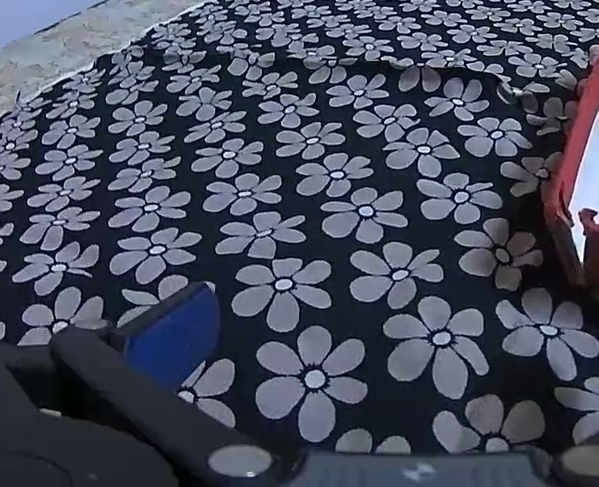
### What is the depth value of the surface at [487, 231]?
Somewhere near 22.1 cm.

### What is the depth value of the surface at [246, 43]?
Somewhere near 43.0 cm.

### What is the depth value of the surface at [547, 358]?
Somewhere near 16.6 cm.

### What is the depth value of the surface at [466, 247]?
Somewhere near 21.5 cm.

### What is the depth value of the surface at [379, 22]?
Somewhere near 44.2 cm.

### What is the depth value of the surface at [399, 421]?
Somewhere near 15.6 cm.

